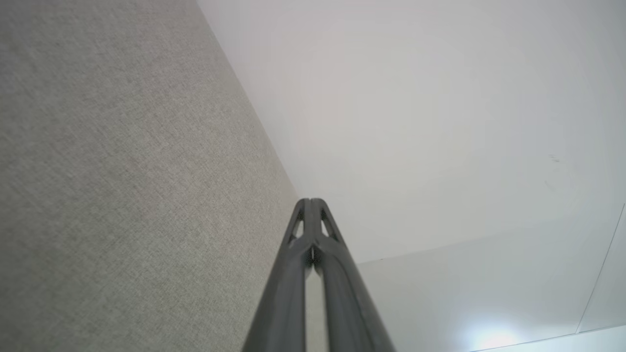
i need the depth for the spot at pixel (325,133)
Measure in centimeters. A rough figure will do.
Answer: 62cm
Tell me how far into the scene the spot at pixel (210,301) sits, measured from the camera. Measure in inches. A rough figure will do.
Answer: 8in
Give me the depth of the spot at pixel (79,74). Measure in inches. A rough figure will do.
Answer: 6in
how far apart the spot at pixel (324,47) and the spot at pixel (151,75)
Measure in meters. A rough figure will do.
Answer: 0.38m
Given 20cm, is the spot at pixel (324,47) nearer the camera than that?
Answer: No
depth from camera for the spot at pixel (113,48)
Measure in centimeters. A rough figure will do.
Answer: 18cm
